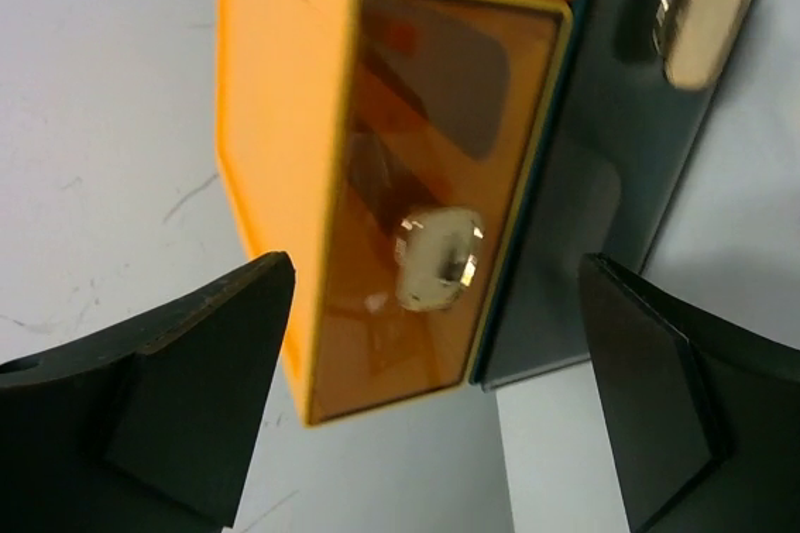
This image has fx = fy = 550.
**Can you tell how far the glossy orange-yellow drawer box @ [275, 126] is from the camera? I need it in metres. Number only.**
0.227

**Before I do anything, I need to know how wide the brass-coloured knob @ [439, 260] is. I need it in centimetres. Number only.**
2.6

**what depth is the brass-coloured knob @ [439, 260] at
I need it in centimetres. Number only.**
17.6

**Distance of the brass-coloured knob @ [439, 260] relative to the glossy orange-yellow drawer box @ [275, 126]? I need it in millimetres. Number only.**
99

